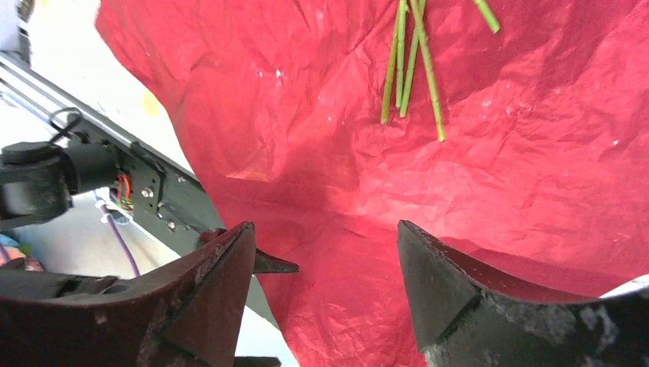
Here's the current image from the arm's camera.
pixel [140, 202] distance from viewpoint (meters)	0.467
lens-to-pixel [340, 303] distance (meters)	0.304
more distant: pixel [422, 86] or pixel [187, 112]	pixel [187, 112]
